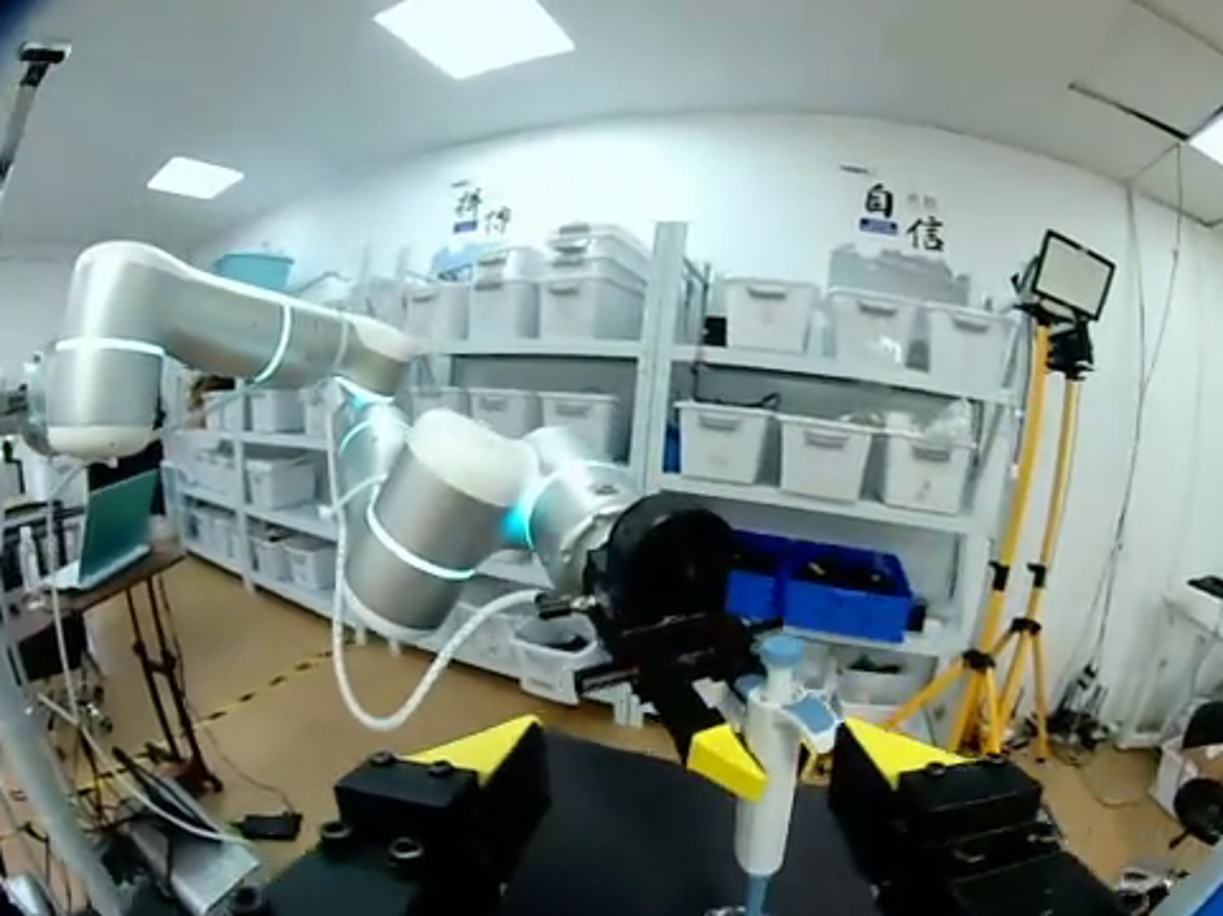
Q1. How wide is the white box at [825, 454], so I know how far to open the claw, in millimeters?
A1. 256 mm or so.

